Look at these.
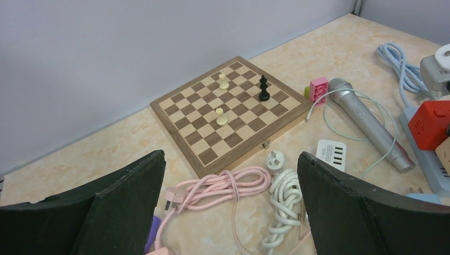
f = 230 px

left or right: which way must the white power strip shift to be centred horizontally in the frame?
left
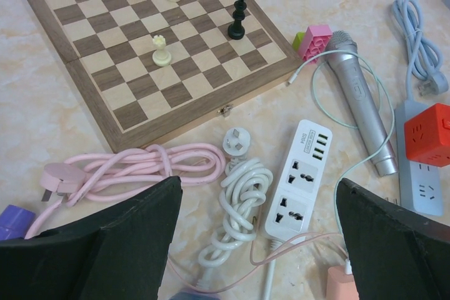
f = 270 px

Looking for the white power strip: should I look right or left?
right
